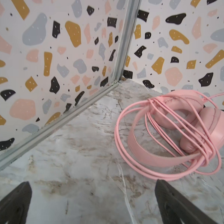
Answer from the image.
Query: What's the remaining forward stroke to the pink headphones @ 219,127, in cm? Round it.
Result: 13 centimetres
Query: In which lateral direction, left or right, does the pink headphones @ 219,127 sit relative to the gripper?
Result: right
